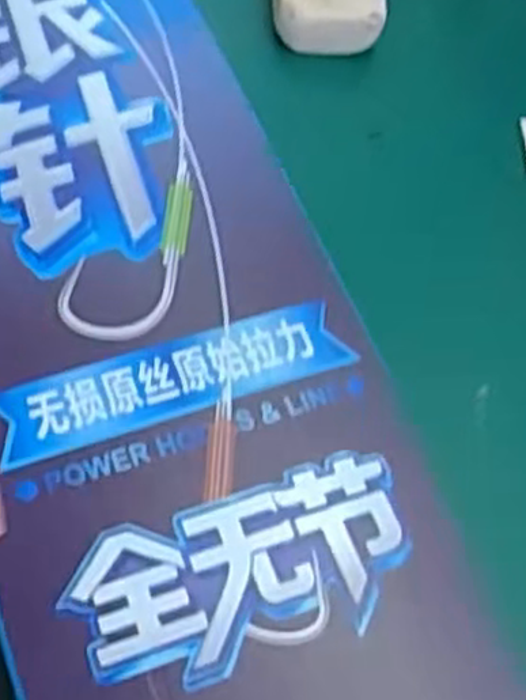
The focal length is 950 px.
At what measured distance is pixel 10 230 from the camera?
197mm

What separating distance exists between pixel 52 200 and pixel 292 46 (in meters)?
0.098

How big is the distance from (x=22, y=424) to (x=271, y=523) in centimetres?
5.0

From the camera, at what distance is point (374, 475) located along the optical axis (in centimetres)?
18.1

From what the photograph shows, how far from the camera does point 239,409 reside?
183mm

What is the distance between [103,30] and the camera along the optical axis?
229 mm

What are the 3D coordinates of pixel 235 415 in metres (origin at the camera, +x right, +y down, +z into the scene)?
(-0.005, 0.013, 0.183)

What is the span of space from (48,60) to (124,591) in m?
0.127

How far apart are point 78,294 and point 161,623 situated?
68 mm

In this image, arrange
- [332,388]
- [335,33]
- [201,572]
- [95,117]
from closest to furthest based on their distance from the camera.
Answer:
1. [201,572]
2. [332,388]
3. [95,117]
4. [335,33]

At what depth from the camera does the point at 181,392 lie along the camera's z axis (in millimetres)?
185

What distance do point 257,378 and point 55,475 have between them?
0.044 metres

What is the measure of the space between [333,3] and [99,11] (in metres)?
0.066

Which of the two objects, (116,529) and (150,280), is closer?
(116,529)

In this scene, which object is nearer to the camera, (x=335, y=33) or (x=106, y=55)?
(x=106, y=55)

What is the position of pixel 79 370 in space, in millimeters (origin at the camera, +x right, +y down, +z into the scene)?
(-36, 4, 182)

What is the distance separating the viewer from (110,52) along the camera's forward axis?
0.742 ft

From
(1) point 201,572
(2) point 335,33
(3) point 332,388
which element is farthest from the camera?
(2) point 335,33

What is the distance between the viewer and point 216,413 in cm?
18.3

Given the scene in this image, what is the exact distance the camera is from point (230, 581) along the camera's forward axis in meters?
0.167

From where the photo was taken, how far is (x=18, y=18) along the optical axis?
0.228 metres

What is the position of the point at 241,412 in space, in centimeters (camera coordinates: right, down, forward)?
(-0.4, 1.2, 18.3)

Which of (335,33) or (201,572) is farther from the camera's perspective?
(335,33)
